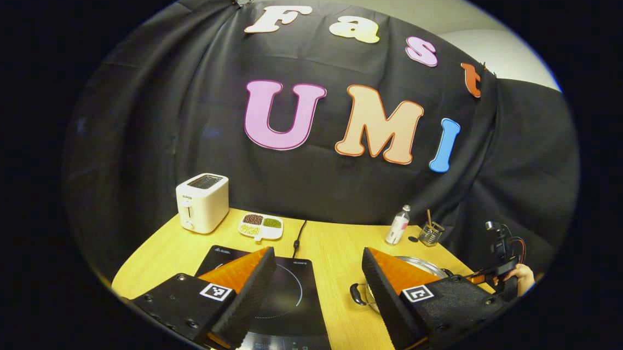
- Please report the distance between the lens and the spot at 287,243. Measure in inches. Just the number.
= 21.1
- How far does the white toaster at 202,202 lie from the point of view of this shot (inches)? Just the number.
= 16.7
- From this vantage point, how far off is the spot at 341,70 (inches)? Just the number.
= 21.5
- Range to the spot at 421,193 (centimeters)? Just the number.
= 71.8
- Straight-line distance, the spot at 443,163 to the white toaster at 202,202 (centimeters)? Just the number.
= 97.9
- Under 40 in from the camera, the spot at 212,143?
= Yes.
